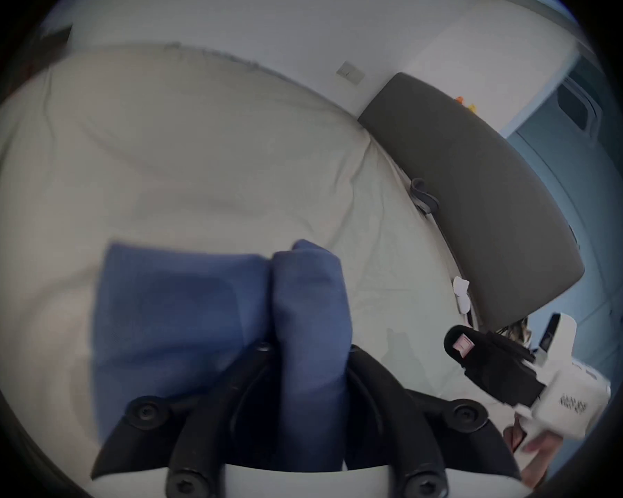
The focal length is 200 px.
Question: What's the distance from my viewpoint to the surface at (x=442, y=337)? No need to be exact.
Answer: Roughly 324mm.

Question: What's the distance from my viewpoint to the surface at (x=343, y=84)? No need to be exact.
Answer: Roughly 984mm.

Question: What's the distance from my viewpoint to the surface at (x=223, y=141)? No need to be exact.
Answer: Roughly 246mm.

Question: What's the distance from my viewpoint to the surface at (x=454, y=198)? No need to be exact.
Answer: Roughly 658mm.

